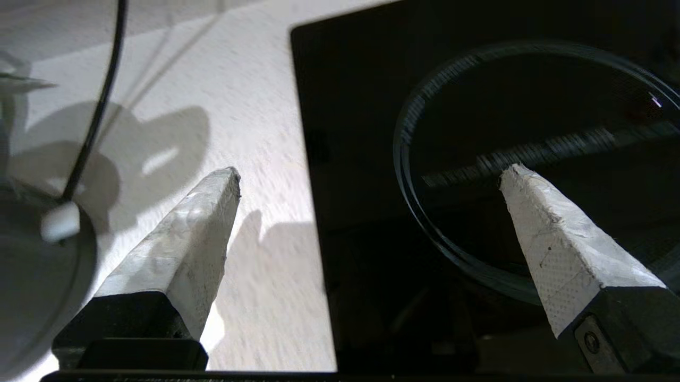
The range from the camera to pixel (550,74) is 26.4 cm.
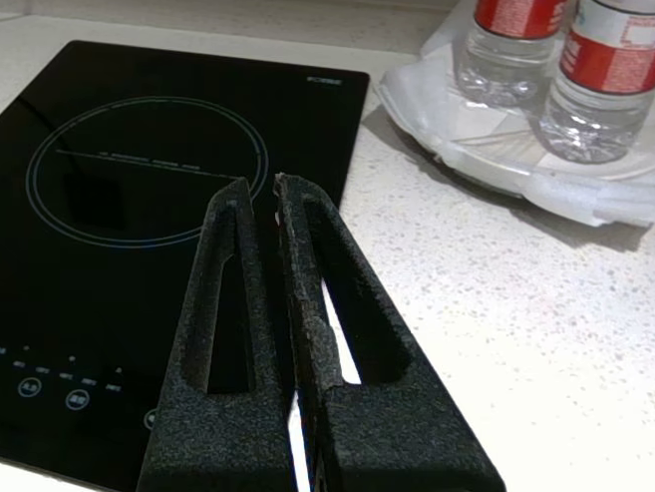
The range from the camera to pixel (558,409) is 38.0 cm.
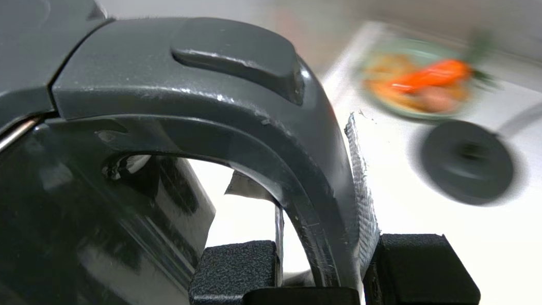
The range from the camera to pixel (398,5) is 58.7 cm.
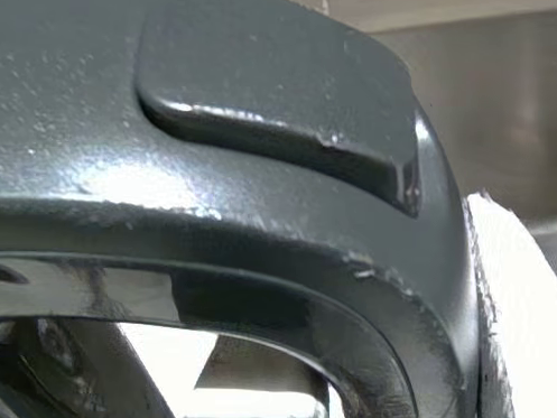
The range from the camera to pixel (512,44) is 41.8 cm.
